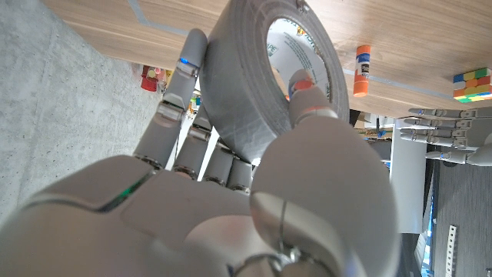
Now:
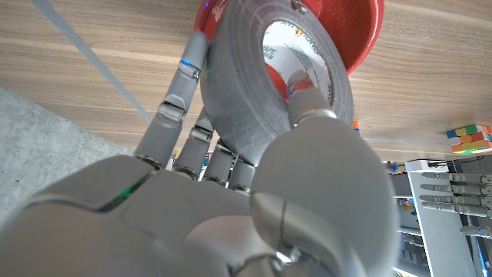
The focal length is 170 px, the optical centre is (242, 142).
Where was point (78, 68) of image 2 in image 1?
out of view
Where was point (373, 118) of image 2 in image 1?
[389, 42]
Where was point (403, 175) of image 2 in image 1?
[389, 142]
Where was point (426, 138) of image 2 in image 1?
[429, 85]
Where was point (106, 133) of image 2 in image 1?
[84, 28]
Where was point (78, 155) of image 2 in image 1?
[51, 47]
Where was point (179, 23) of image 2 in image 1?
out of view
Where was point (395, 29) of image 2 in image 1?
out of view
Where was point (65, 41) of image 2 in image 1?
out of view
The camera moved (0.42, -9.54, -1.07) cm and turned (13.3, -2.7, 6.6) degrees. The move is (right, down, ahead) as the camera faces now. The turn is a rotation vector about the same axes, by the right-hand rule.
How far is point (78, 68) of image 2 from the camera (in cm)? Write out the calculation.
Match in image 1: out of view, so can't triangulate
Estimated depth ≈ 27.0 cm
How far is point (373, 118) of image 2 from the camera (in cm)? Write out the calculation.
Match in image 1: (389, 42)
Lens distortion: small, but non-square pixels can throw off triangulation
Estimated depth ≈ 40.7 cm
